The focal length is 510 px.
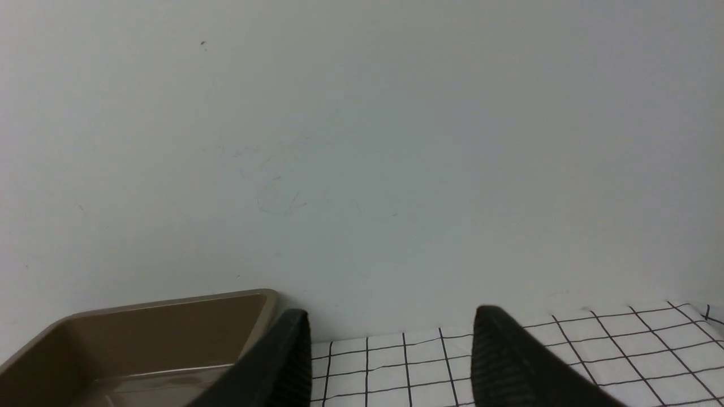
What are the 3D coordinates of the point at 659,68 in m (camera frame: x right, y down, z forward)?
(0.310, -0.157, 0.558)

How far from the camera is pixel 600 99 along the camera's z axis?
572 millimetres

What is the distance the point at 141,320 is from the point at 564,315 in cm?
53.3

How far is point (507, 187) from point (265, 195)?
0.29 meters

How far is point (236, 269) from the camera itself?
0.66 metres

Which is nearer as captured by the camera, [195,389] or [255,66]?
[255,66]

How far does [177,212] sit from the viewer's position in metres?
0.64

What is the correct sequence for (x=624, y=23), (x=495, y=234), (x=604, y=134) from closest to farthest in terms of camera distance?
1. (x=624, y=23)
2. (x=604, y=134)
3. (x=495, y=234)

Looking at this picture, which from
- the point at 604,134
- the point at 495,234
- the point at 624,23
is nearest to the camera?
the point at 624,23

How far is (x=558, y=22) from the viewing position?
547 mm

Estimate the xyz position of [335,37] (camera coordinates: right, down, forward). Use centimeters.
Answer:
(-4.1, -19.1, 56.0)

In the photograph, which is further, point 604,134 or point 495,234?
point 495,234

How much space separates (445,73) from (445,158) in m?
0.10

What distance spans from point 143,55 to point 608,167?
21.38 inches

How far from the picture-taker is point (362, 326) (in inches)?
26.94

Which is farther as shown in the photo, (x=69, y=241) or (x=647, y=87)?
(x=69, y=241)

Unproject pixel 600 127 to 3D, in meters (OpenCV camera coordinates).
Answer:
(0.256, -0.096, 0.582)

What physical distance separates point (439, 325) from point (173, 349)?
0.34m

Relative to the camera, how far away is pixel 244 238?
0.65 metres

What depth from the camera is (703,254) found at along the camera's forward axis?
629 millimetres

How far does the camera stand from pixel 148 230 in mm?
648

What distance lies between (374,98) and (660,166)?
33.9 cm

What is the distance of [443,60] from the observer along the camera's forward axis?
56.4cm
